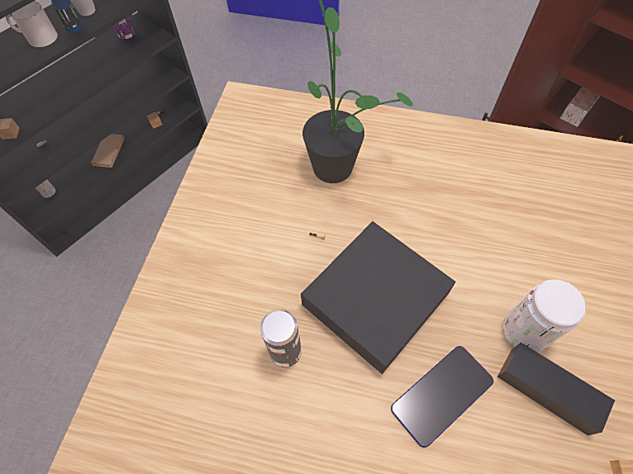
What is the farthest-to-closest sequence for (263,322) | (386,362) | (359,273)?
(359,273)
(386,362)
(263,322)

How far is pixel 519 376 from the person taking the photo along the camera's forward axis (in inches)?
27.56

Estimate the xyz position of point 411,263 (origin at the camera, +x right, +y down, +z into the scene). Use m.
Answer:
(0.161, 0.046, 0.784)

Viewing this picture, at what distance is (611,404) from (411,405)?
0.29 meters

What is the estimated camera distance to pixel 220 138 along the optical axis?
1.00 meters

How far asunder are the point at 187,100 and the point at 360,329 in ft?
5.38

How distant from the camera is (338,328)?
2.433ft

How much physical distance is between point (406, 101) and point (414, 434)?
1.795ft

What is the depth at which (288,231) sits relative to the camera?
88.1 centimetres

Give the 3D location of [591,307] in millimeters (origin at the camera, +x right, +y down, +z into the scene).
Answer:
(474, 122, 796)

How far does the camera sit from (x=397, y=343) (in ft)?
2.36

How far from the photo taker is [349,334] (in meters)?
0.73

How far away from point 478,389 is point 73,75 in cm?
163.5

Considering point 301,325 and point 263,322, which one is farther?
point 301,325

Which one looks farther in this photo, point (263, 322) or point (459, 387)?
point (459, 387)

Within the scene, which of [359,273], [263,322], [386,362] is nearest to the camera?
[263,322]

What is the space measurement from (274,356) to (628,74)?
151.6cm

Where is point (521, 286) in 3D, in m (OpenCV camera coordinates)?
(0.364, 0.089, 0.817)

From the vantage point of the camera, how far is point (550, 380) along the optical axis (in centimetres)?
69.7

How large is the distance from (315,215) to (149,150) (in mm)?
1498

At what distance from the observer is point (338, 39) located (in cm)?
251.5

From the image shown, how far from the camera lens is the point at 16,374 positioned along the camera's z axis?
1660 millimetres
